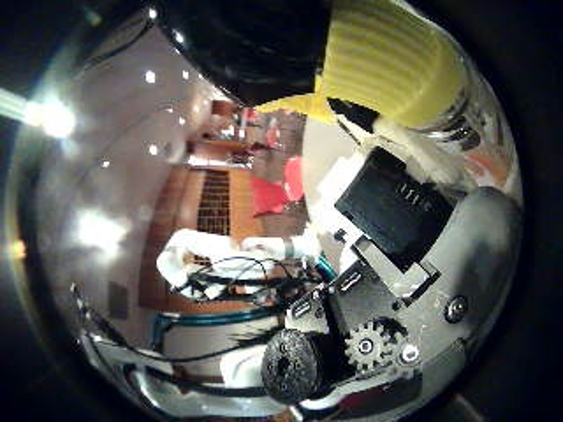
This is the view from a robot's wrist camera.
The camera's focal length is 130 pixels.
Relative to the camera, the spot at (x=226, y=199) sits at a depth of 10 ft.
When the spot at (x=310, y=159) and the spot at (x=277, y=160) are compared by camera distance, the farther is the spot at (x=277, y=160).
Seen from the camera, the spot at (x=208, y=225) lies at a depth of 8 ft.
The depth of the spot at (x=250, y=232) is 9 ft.
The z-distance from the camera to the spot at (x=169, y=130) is 7 ft.
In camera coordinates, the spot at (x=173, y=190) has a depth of 9 ft.
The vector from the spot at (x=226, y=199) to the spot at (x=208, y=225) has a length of 3 ft.
